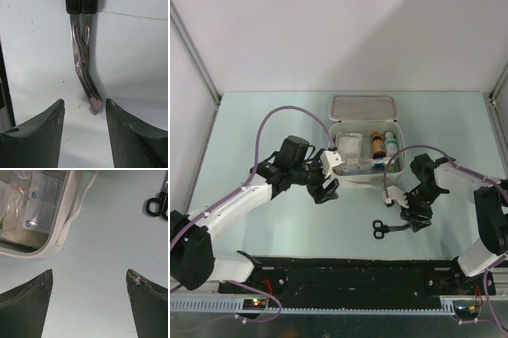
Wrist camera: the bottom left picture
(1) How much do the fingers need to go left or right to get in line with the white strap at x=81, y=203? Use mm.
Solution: Left: 12 mm.
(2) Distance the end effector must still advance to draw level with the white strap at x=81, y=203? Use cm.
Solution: 13 cm.
